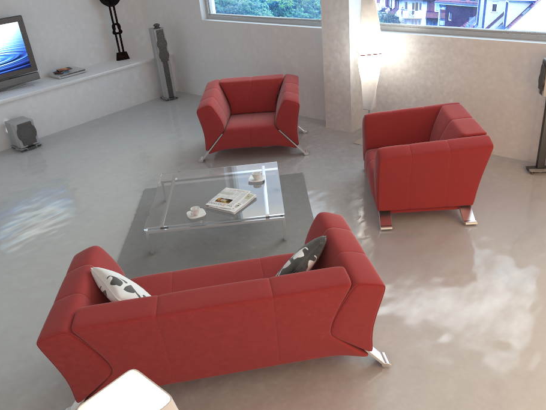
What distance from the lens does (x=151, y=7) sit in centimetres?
863

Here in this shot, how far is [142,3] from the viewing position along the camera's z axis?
28.7ft

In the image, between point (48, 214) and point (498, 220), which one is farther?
point (48, 214)

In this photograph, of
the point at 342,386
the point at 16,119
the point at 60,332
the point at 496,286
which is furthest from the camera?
the point at 16,119

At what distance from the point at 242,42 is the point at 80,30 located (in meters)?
2.59

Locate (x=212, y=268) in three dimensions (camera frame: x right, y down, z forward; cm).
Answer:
(-40, 43, 358)

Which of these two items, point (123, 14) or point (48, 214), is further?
point (123, 14)

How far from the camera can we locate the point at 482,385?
301 centimetres

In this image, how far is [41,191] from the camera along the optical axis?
5.91m

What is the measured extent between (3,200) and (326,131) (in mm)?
3824

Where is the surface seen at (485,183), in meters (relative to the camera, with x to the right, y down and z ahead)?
(2.06, -0.20, 5.13)

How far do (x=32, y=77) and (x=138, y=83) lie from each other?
155 cm

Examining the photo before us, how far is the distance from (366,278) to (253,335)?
680 mm

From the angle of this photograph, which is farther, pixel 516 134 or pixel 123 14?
pixel 123 14

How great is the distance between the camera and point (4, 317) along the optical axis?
3971 millimetres

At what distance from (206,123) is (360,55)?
186cm

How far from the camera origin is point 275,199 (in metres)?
4.60

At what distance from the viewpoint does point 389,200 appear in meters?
4.53

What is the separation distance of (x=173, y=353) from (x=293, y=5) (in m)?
5.30

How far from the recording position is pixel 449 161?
4300 mm

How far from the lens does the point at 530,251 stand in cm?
409

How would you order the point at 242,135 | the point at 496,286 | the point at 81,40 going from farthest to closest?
the point at 81,40 > the point at 242,135 > the point at 496,286

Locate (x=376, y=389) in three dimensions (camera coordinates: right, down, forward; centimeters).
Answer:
(59, 106, 305)
